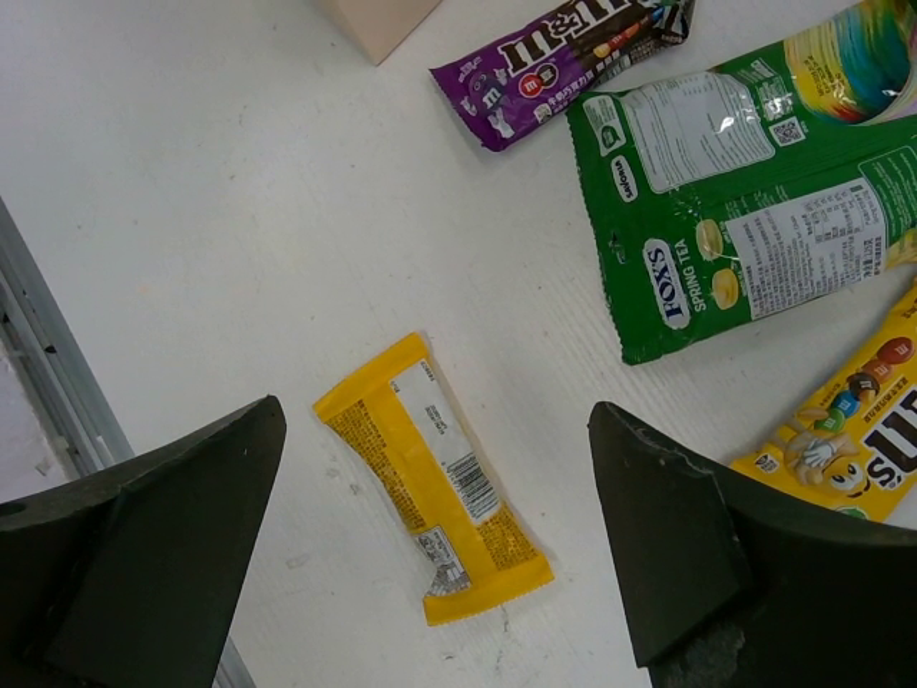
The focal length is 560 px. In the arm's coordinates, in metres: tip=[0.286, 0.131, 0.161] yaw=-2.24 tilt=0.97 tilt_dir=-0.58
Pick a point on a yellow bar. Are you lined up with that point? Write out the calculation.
Yellow bar: pixel (430, 480)
Spot straight below the gripper: (483, 405)
Gap right in the picture ≈ -0.023 m
Gap up in the picture ≈ -0.036 m
Picture right, in the arm's axes = (cos(yaw), sin(yaw)) = (cos(-2.24), sin(-2.24)) = (-0.620, -0.784)
Picture up, in the arm's axes = (-sin(yaw), cos(yaw)) = (0.784, -0.620)
Move = gap right × picture right + gap up × picture up = -0.023 × (-0.620, -0.784) + (-0.036) × (0.784, -0.620) = (-0.014, 0.040) m
Target = tip + move = (0.286, 0.131) + (-0.014, 0.040) = (0.272, 0.171) m
Length of the move = √((-0.014)² + 0.040²) = 0.042 m
Lined up (within 0.02 m)? 0.042 ≥ 0.02, so no
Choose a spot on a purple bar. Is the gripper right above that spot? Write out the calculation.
Purple bar: pixel (566, 65)
Spot straight below the gripper: (483, 405)
Gap right in the picture ≈ 0.042 m
Gap up in the picture ≈ 0.166 m
Picture right, in the arm's axes = (cos(yaw), sin(yaw)) = (cos(-2.24), sin(-2.24)) = (-0.620, -0.784)
Picture up, in the arm's axes = (-sin(yaw), cos(yaw)) = (0.784, -0.620)
Move = gap right × picture right + gap up × picture up = 0.042 × (-0.620, -0.784) + 0.166 × (0.784, -0.620) = (0.104, -0.136) m
Target = tip + move = (0.286, 0.131) + (0.104, -0.136) = (0.390, -0.005) m
Length of the move = √(0.104² + (-0.136)²) = 0.171 m
Lined up (within 0.02 m)? 0.171 ≥ 0.02, so no
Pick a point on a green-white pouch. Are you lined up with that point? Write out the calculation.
Green-white pouch: pixel (731, 215)
Spot straight below the gripper: (483, 405)
Gap right in the picture ≈ 0.115 m
Gap up in the picture ≈ 0.087 m
Picture right, in the arm's axes = (cos(yaw), sin(yaw)) = (cos(-2.24), sin(-2.24)) = (-0.620, -0.784)
Picture up, in the arm's axes = (-sin(yaw), cos(yaw)) = (0.784, -0.620)
Move = gap right × picture right + gap up × picture up = 0.115 × (-0.620, -0.784) + 0.087 × (0.784, -0.620) = (-0.003, -0.144) m
Target = tip + move = (0.286, 0.131) + (-0.003, -0.144) = (0.283, -0.013) m
Length of the move = √((-0.003)² + (-0.144)²) = 0.144 m
Lined up (within 0.02 m)? 0.144 ≥ 0.02, so no
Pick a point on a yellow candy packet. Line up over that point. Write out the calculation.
Yellow candy packet: pixel (846, 423)
Spot straight below the gripper: (483, 405)
Gap right in the picture ≈ 0.165 m
Gap up in the picture ≈ -0.006 m
Picture right, in the arm's axes = (cos(yaw), sin(yaw)) = (cos(-2.24), sin(-2.24)) = (-0.620, -0.784)
Picture up, in the arm's axes = (-sin(yaw), cos(yaw)) = (0.784, -0.620)
Move = gap right × picture right + gap up × picture up = 0.165 × (-0.620, -0.784) + (-0.006) × (0.784, -0.620) = (-0.107, -0.126) m
Target = tip + move = (0.286, 0.131) + (-0.107, -0.126) = (0.179, 0.005) m
Length of the move = √((-0.107)² + (-0.126)²) = 0.165 m
Lined up before moving (within 0.02 m)? 0.165 ≥ 0.02, so no
